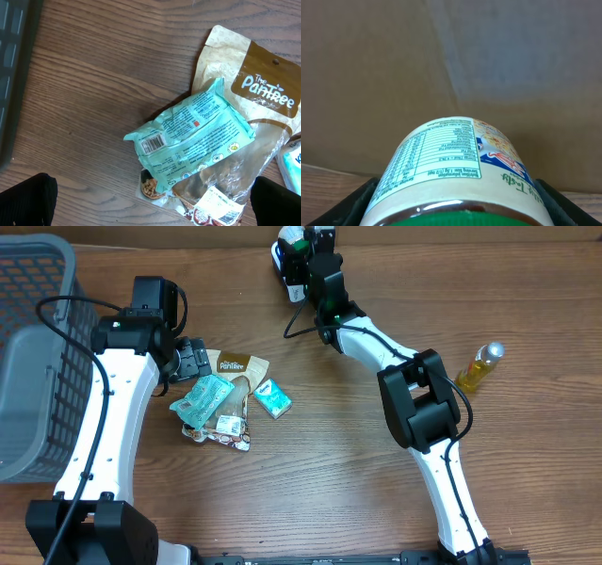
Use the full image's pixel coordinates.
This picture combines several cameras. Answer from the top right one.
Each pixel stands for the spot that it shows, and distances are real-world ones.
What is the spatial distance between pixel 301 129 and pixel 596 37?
1.273 ft

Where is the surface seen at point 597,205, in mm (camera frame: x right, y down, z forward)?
(142, 89, 193)

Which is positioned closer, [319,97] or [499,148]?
[499,148]

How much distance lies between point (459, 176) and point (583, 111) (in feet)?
0.47

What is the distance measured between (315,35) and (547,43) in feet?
0.68

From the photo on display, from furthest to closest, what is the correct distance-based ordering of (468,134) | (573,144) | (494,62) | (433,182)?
(573,144) > (494,62) > (468,134) > (433,182)

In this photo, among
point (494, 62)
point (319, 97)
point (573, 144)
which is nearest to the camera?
point (494, 62)

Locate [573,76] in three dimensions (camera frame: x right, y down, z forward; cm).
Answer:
(8.9, -2.6, 14.6)

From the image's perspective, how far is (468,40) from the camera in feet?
0.51

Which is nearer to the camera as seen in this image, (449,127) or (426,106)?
(449,127)

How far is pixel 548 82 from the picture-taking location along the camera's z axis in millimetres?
155

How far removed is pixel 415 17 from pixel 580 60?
0.12m

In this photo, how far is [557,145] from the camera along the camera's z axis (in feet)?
0.61

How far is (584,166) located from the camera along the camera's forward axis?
0.19 m

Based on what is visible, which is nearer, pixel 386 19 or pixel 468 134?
pixel 468 134

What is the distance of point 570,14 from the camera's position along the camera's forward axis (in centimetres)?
12.4

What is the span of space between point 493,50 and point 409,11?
70 mm

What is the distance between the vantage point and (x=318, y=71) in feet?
0.77

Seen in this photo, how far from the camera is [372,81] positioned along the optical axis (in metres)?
0.22

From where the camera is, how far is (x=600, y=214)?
0.610ft

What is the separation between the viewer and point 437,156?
0.07 meters

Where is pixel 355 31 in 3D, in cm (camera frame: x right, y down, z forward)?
(-8.2, -7.1, 18.5)
